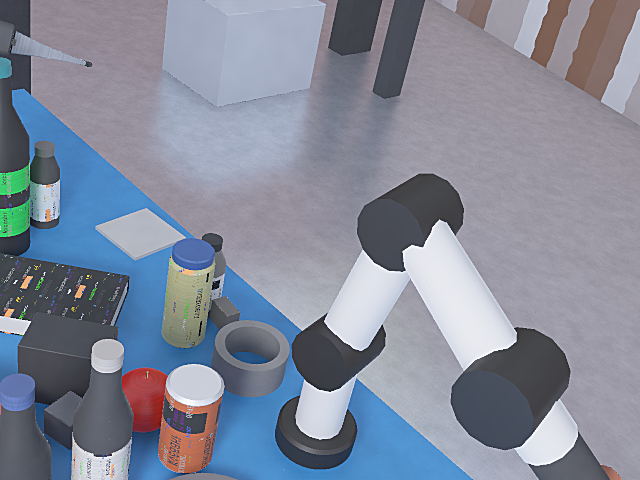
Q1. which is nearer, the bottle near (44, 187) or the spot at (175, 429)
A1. It looks like the spot at (175, 429) is nearer.

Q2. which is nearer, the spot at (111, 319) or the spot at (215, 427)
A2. It looks like the spot at (215, 427) is nearer.

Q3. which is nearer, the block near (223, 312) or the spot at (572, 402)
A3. It looks like the block near (223, 312) is nearer.

